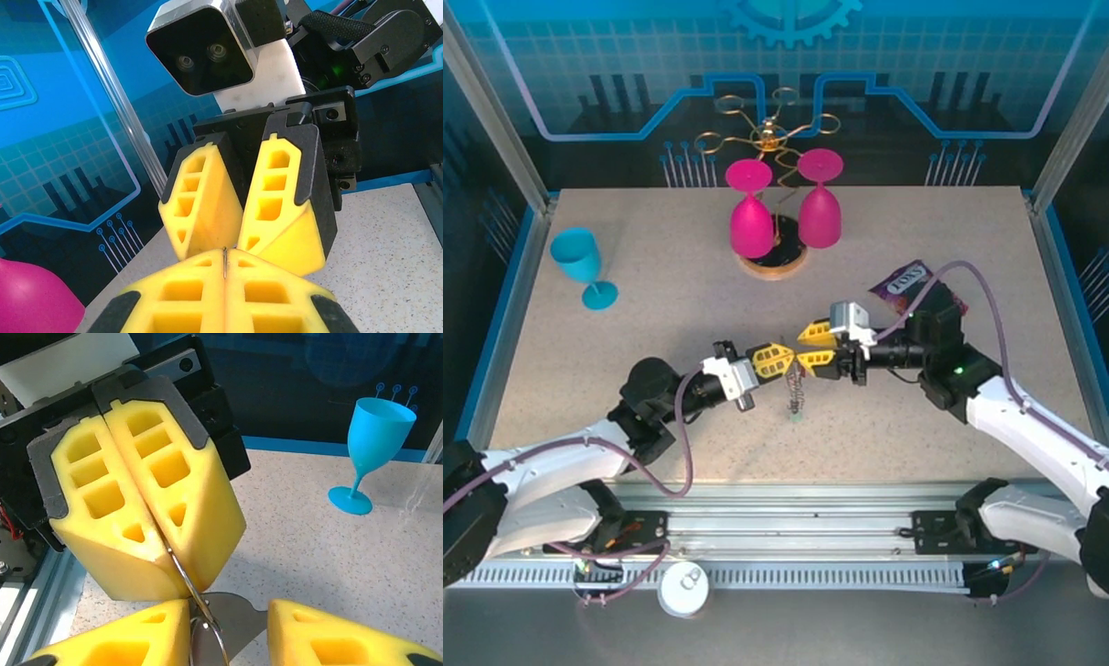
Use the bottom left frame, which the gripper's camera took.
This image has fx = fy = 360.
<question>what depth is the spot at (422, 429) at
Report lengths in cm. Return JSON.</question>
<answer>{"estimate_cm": 79.1}</answer>
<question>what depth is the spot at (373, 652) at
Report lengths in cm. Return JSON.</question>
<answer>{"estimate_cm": 6.7}</answer>
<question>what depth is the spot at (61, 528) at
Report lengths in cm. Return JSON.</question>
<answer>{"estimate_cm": 9.5}</answer>
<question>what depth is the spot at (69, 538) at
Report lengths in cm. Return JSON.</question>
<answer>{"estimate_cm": 9.6}</answer>
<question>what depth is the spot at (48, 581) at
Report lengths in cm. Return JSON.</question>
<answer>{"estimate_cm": 40.9}</answer>
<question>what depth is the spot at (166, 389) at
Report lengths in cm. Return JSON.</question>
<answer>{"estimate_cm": 11.9}</answer>
